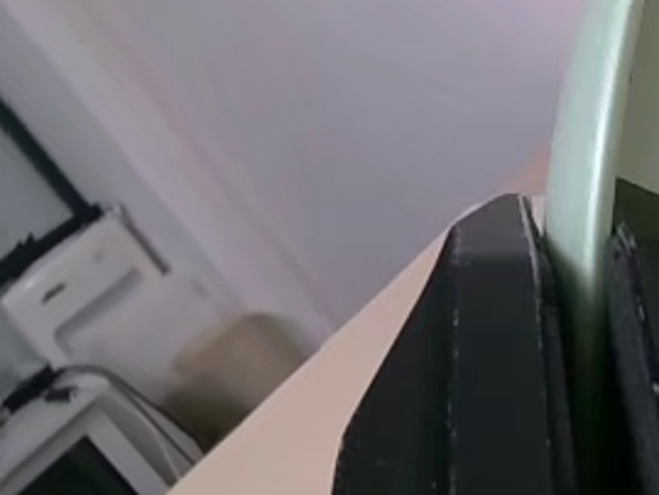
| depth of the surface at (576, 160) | 77 mm |
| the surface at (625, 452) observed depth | 68 mm |
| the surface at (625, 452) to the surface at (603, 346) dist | 12 mm |
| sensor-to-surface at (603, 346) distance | 77 mm |
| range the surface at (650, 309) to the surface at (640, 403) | 7 mm |
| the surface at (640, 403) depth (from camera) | 67 mm |
